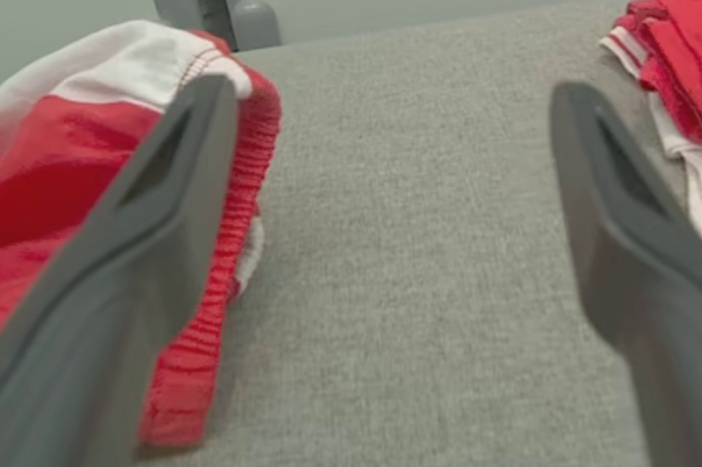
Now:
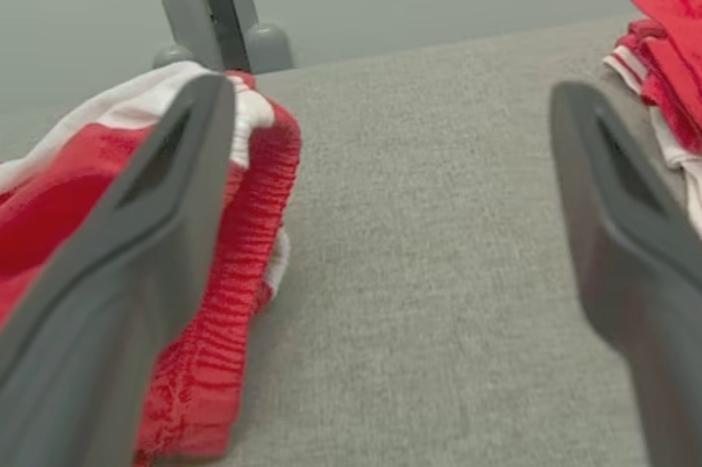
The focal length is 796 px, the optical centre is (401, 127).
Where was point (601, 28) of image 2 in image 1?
[598, 7]
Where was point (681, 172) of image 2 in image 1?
[681, 163]
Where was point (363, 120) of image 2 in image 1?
[345, 102]
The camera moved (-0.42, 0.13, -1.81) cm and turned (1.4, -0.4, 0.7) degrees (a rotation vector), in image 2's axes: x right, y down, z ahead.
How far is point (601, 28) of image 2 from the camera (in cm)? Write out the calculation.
In image 1: (598, 7)
Lens distortion: small
Without the rotation = (598, 7) rotated by (-1.4, 0.4, -0.7) degrees = (602, 24)
Parallax in y = 24 - 28 = -4 px, too small to triangulate
Depth by eye ≈ 40.3 cm
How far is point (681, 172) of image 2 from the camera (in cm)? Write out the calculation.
In image 1: (681, 163)
Lens distortion: small
Without the rotation = (681, 163) rotated by (-1.4, 0.4, -0.7) degrees = (688, 179)
Parallax in x = 688 - 681 = 7 px, too small to triangulate
Depth by eye ≈ 27.2 cm
